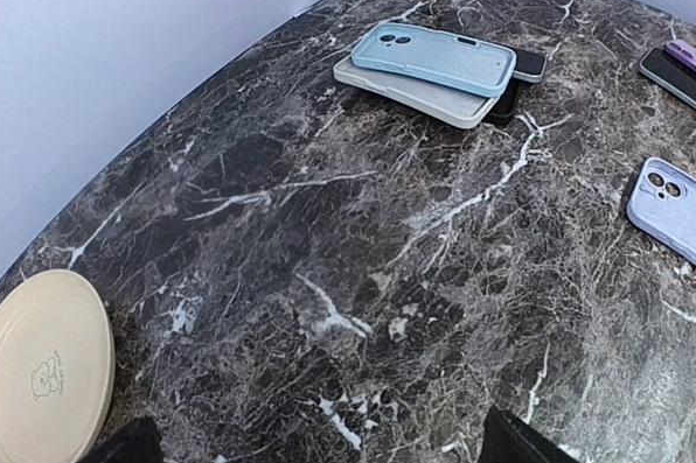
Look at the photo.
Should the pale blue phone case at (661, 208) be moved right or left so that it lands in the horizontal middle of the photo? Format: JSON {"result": "left"}
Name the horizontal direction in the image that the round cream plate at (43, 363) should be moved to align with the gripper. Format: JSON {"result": "right"}
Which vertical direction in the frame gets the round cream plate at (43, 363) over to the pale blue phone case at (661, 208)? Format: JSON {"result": "up"}
